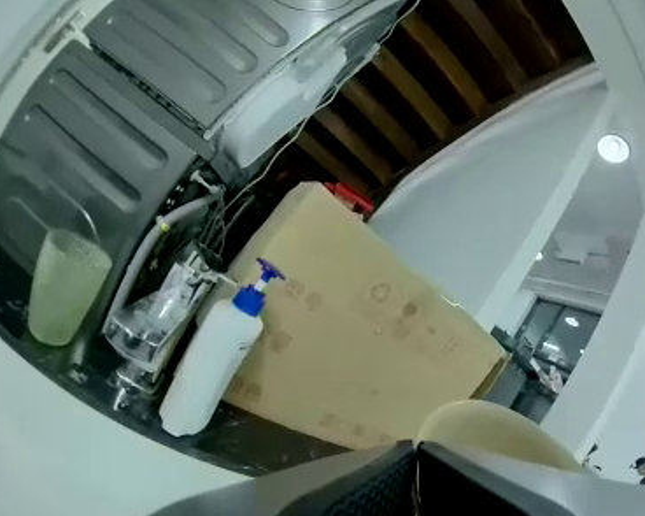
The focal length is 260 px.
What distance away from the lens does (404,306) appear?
399 millimetres

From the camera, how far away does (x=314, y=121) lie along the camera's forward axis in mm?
1973

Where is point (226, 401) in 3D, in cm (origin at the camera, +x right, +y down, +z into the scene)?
(-15.2, 20.0, 36.5)

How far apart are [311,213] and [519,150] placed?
1332 millimetres

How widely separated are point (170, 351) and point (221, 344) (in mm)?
82

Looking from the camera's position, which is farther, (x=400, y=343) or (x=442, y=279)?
(x=442, y=279)

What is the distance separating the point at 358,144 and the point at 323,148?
0.971 feet

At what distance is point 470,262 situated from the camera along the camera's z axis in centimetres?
86.0

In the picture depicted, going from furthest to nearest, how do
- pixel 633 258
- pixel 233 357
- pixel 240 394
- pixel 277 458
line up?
pixel 633 258 → pixel 240 394 → pixel 277 458 → pixel 233 357

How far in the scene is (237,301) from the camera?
279 mm

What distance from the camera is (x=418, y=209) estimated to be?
5.400ft

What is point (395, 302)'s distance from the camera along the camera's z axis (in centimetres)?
39.5

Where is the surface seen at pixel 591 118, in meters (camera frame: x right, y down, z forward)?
(1.112, -0.730, 0.770)

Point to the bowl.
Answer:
[502,432]

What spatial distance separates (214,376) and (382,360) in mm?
266

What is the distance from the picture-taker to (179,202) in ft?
2.01

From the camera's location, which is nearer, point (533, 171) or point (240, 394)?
point (240, 394)

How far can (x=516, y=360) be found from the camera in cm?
86.5
